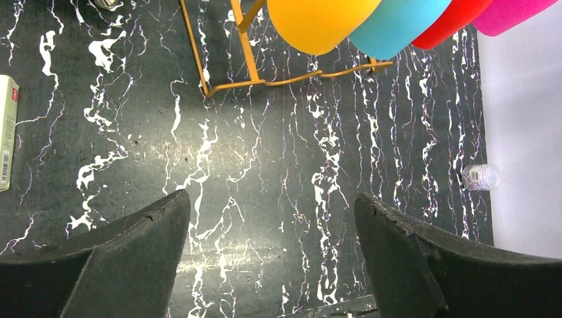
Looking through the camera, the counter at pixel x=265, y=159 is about 433 mm away.
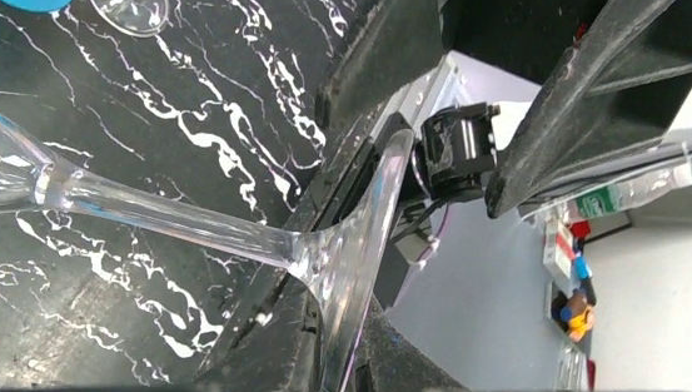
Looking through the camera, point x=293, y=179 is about 516 mm away.
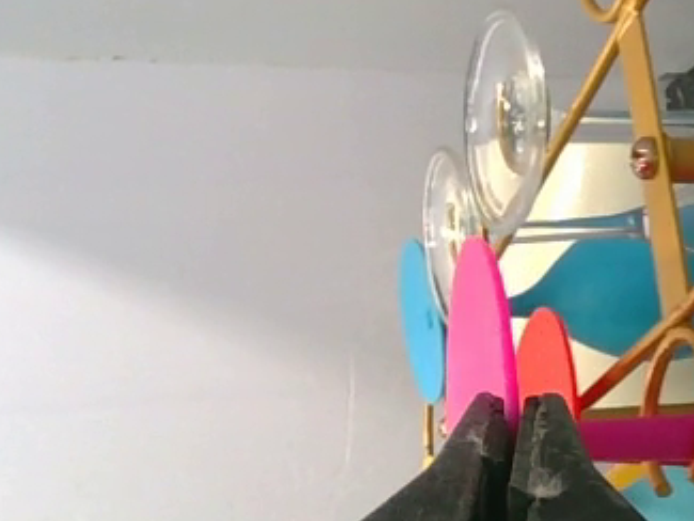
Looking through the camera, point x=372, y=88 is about 889 mm away.
